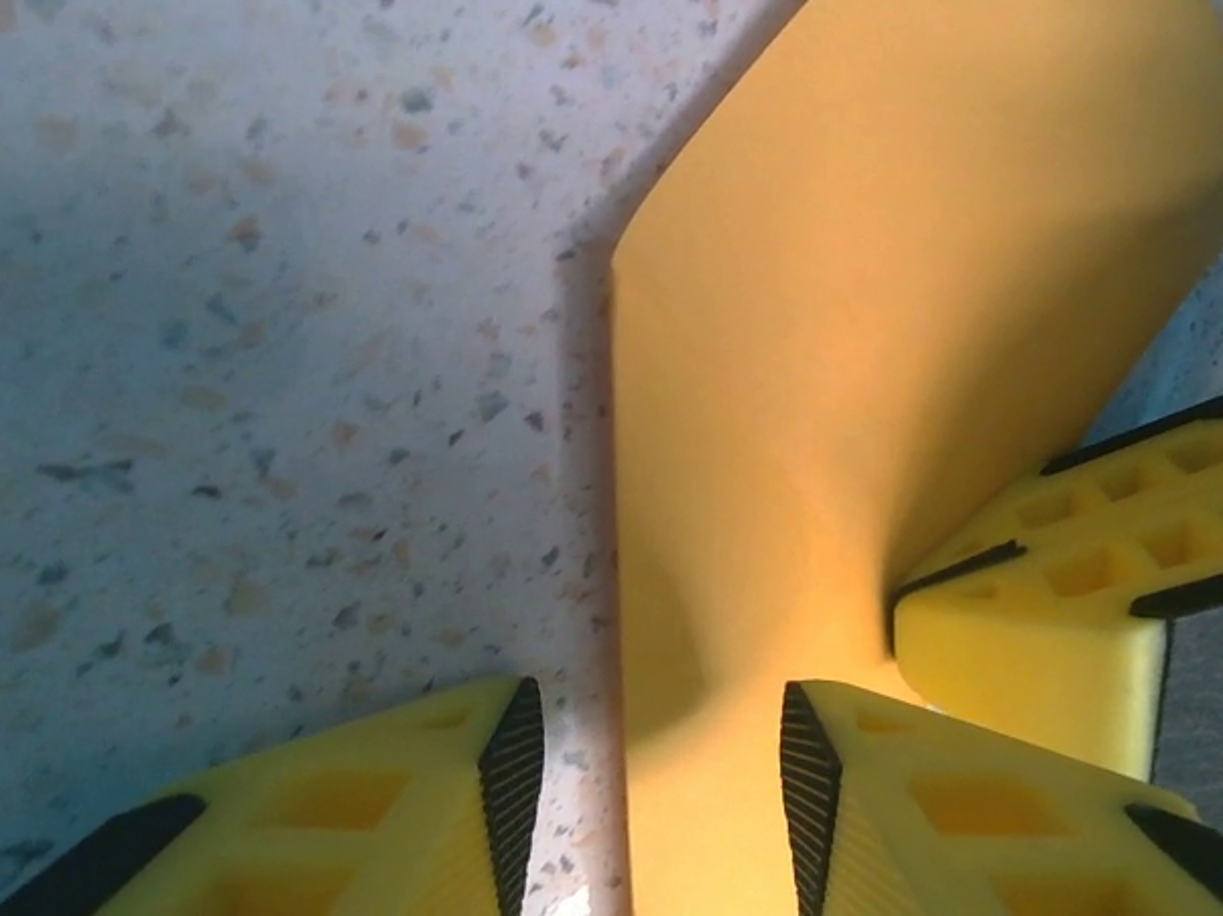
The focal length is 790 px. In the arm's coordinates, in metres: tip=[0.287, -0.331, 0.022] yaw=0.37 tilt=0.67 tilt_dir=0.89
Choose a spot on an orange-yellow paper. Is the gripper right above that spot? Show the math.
Orange-yellow paper: at (927, 234)
Where the gripper would land: (617, 684)
Error right in the picture ~ 0.053 m
Error up in the picture ~ 0.058 m
Picture right, in the arm's axes = (cos(yaw), sin(yaw)) = (cos(0.37), sin(0.37)) = (0.932, 0.362)
Picture up, in the arm's axes = (-sin(yaw), cos(yaw)) = (-0.362, 0.932)
Move = error right * picture right + error up * picture up = 0.053 * (0.932, 0.362) + 0.058 * (-0.362, 0.932) = (0.028, 0.073) m
Target = tip + move = (0.287, -0.331) + (0.028, 0.073) = (0.315, -0.258) m
Length of the move = sqrt(0.028**2 + 0.073**2) = 0.078 m
Lined up (within 0.02 m)? 0.078 >= 0.02, so no
